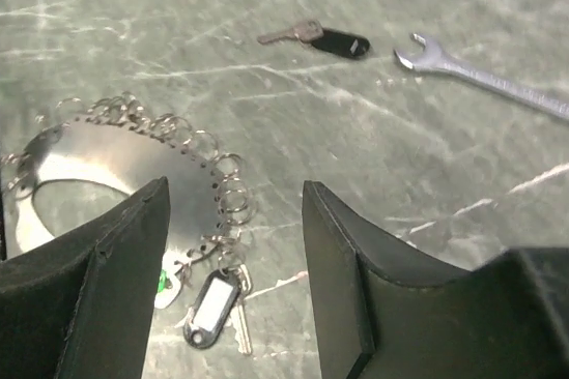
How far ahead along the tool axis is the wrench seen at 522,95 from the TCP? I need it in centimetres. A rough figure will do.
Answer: Roughly 15 cm
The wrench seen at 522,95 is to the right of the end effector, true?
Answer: Yes
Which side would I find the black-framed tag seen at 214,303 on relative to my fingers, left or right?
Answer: Left
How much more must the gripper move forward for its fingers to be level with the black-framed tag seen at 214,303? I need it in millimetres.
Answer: Roughly 17 mm
